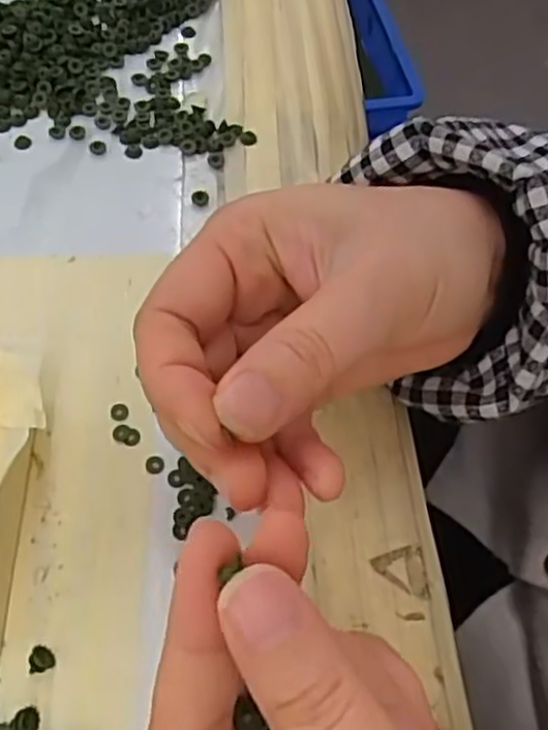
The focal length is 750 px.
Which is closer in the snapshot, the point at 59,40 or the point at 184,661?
the point at 184,661

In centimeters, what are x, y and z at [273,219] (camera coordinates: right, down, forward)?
(0.0, -4.1, 20.6)

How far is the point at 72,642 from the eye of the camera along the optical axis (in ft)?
0.72

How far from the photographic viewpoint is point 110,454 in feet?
0.81

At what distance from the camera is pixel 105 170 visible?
30.7 cm

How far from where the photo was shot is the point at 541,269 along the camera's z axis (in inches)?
8.77

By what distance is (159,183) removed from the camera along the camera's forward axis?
306 millimetres

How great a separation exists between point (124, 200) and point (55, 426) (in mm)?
103

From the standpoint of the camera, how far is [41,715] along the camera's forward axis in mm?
208

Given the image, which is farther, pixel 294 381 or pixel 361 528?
pixel 361 528

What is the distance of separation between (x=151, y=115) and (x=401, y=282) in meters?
0.18

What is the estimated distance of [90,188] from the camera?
30.1cm

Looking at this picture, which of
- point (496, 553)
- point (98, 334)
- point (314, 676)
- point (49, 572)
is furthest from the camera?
point (496, 553)

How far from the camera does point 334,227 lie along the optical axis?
205mm

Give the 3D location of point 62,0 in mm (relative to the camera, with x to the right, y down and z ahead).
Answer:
(-105, -180, 349)

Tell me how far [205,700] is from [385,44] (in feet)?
3.17

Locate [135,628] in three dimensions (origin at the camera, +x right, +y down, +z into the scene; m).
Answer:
(-0.040, 0.075, 0.223)

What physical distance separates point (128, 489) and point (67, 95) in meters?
0.18

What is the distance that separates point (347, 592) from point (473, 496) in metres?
0.15

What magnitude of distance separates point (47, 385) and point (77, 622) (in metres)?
0.08

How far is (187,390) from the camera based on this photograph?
176 mm

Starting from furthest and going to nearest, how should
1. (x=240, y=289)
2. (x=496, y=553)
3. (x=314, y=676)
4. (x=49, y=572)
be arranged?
(x=496, y=553)
(x=49, y=572)
(x=240, y=289)
(x=314, y=676)

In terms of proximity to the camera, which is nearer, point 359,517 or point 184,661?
point 184,661
